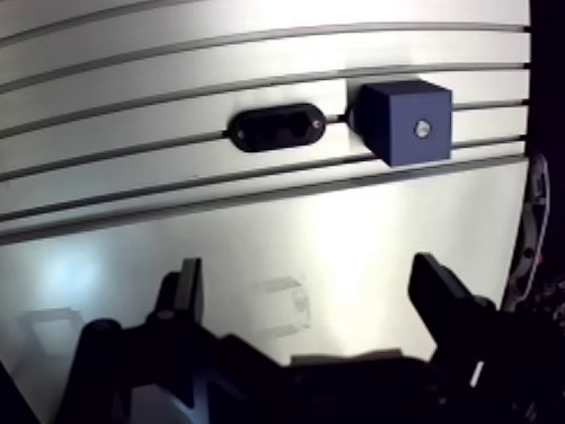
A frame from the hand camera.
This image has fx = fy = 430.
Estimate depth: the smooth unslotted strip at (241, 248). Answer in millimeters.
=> around 509 mm
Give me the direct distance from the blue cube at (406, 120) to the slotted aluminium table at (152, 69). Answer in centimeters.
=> around 26.1 cm
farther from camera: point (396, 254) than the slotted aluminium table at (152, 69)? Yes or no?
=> yes
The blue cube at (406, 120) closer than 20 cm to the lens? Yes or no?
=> no
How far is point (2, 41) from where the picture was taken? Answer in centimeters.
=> around 36.3 cm
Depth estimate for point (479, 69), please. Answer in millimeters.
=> around 486 mm
